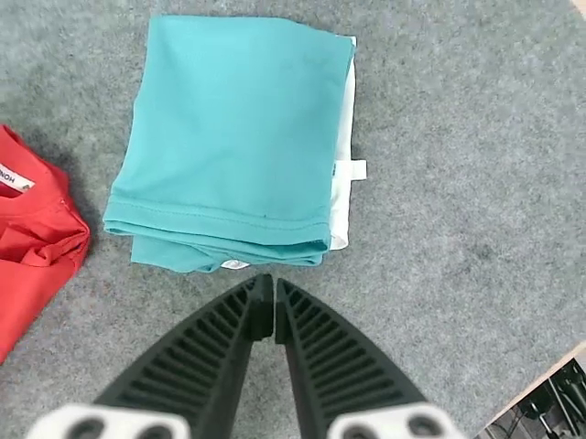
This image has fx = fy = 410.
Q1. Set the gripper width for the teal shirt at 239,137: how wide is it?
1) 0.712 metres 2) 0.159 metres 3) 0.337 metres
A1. 2)

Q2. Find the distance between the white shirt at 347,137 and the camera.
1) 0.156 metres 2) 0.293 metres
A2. 2)

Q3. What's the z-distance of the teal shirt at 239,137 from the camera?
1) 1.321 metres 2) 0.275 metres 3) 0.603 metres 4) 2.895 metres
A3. 2)

